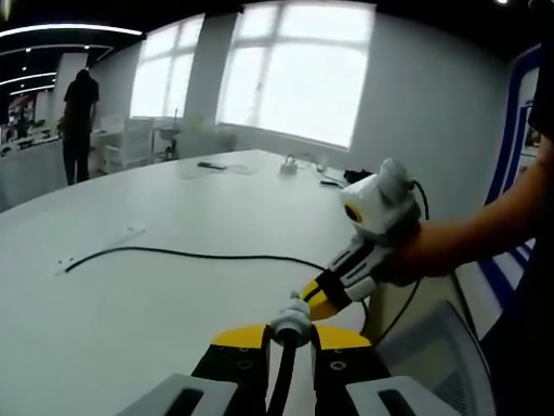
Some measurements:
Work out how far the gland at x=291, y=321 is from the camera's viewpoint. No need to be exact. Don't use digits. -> eleven centimetres
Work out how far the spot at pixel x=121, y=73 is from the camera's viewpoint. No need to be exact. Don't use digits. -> three hundred sixty-six centimetres
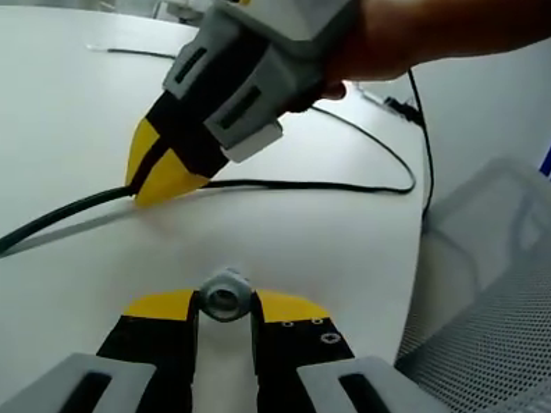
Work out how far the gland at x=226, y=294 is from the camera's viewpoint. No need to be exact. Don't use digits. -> twelve centimetres
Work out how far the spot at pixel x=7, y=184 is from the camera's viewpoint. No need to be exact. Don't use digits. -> thirteen centimetres
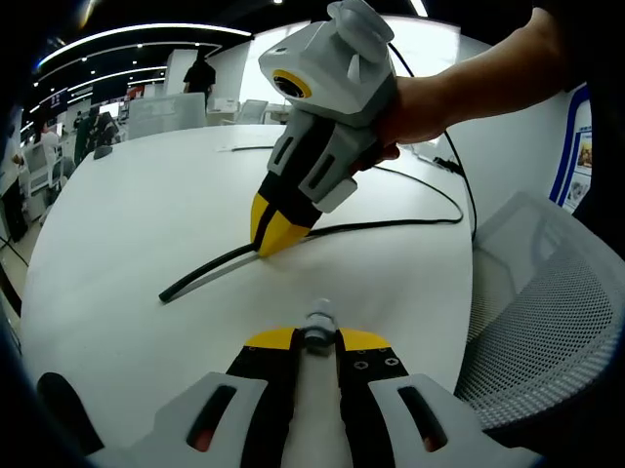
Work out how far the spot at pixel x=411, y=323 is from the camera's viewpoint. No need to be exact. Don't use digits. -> fifteen centimetres
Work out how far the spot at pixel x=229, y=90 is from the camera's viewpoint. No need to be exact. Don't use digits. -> three hundred ninety-six centimetres
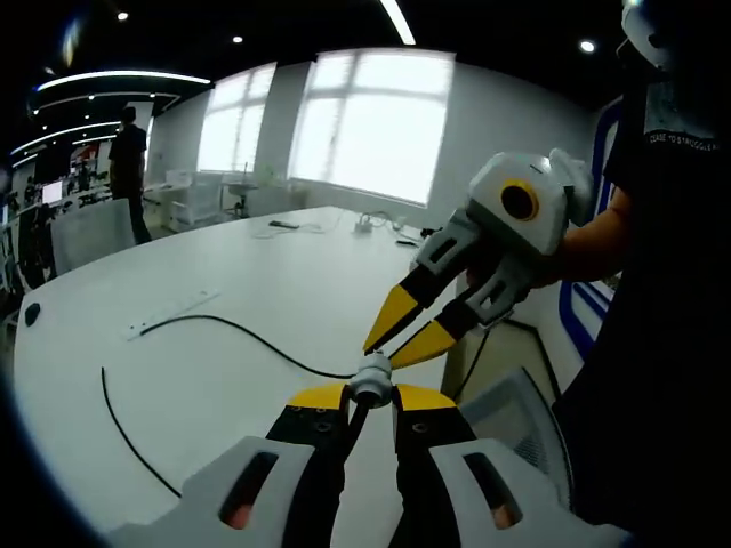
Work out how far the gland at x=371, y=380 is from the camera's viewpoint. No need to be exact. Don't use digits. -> eleven centimetres
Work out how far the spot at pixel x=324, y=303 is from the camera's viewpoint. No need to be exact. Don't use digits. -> sixty-three centimetres
